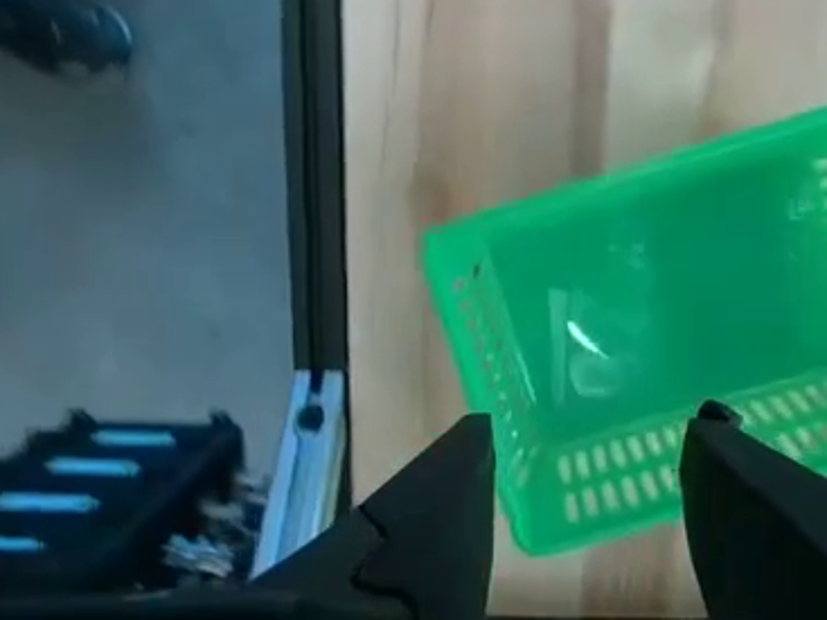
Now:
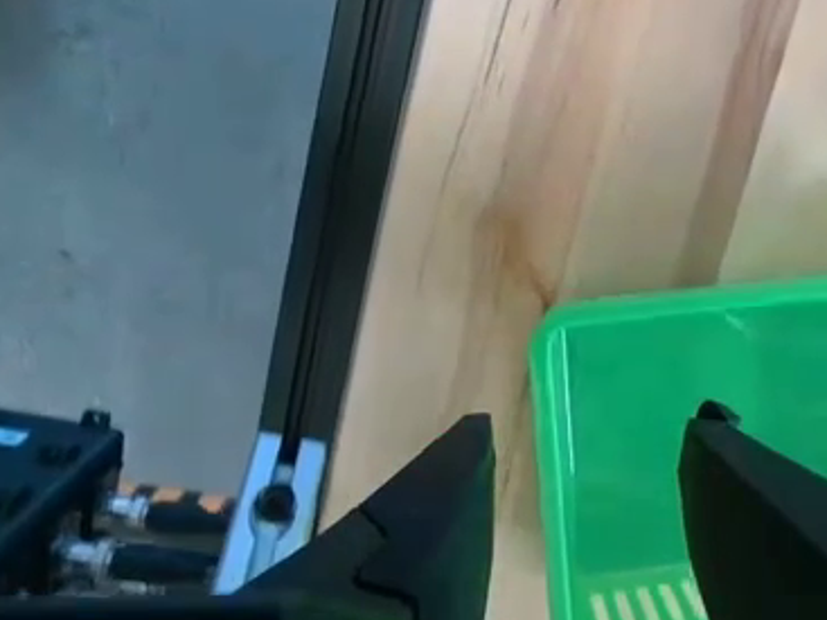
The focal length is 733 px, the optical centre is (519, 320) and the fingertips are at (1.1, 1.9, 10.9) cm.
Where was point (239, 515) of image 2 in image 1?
[287, 430]
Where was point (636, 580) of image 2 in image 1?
[594, 441]
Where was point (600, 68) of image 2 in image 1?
[473, 51]
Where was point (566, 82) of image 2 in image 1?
[451, 68]
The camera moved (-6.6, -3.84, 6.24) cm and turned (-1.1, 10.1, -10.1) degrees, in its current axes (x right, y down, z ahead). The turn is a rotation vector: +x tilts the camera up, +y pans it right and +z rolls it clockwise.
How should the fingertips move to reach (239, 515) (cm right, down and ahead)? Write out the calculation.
In image 1: (287, 430)
Lens distortion: small
With the camera's turn undone = (287, 430) rotated by (1.1, -10.1, 10.1) degrees = (120, 366)
Disparity in y = 366 - 515 = -149 px
Pixels from centre = 366 - 320 = 46 px
Depth = (focal length * move down - pixels from centre * move ahead) / disparity = (733 * (-3.84) - 46 * 6.24) / (-149) = (-2814.72 - 287.04) / (-149) = -3101.76 / (-149) = 20.8 cm
Right of the camera = (x - centre x) * depth / focal length = (239 - 519) * 20.8 / 733 = -7.9 cm
Down from the camera = (y - centre y) * depth / focal length = (515 - 320) * 20.8 / 733 = 5.5 cm
From the fingertips = (right, down, depth) - fingertips = (-7.9, 5.5, 20.8) - (1.1, 1.9, 10.9) = (-9.0, 3.6, 9.9) cm
If I closed now, would that point be between the fingertips? no
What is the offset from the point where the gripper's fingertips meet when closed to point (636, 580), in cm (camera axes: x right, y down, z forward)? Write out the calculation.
In image 1: (594, 441)
Lens distortion: small
With the camera's turn undone = (594, 441) rotated by (1.1, -10.1, 10.1) degrees = (444, 426)
Disparity in x = 444 - 636 = -192 px
Pixels from centre = 444 - 519 = -75 px
Depth = (focal length * move right - pixels from centre * move ahead) / disparity = (733 * (-6.6) - (-75) * 6.24) / (-192) = (-4837.8 - (-468)) / (-192) = -4369.8 / (-192) = 22.8 cm
Right of the camera = (x - centre x) * depth / focal length = (636 - 519) * 22.8 / 733 = 3.6 cm
Down from the camera = (y - centre y) * depth / focal length = (580 - 320) * 22.8 / 733 = 8.1 cm
From the fingertips = (right, down, depth) - fingertips = (3.6, 8.1, 22.8) - (1.1, 1.9, 10.9) = (2.5, 6.2, 11.9) cm
If I closed now, would that point be between the fingertips? no
